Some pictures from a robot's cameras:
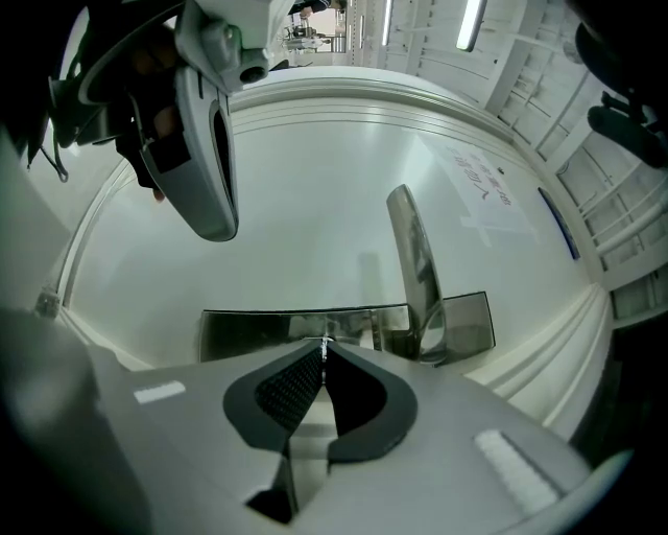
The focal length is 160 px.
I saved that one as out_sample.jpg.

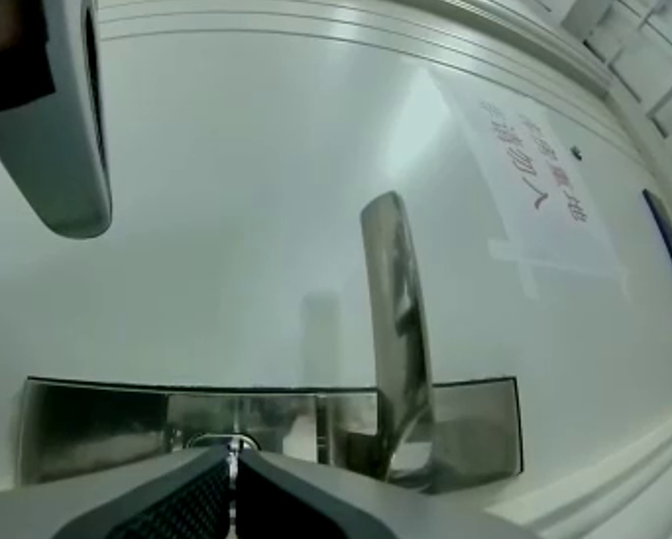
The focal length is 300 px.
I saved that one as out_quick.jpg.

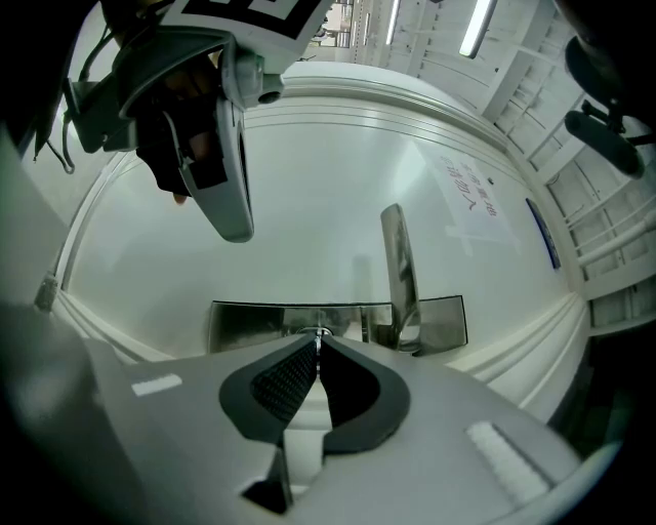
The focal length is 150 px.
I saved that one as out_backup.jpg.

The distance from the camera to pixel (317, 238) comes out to 0.201 m.
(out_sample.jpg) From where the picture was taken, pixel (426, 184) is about 0.224 m away.
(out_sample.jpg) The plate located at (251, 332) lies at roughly 0.134 m from the camera.
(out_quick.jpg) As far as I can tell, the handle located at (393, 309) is 0.130 m from the camera.
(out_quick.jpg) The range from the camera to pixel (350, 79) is 0.326 m.
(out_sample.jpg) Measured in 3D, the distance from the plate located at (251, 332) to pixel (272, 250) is 0.091 m.
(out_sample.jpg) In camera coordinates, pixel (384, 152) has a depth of 0.259 m.
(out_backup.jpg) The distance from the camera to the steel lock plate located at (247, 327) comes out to 0.151 m.
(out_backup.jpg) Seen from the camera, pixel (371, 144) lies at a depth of 0.298 m.
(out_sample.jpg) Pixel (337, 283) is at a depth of 0.159 m.
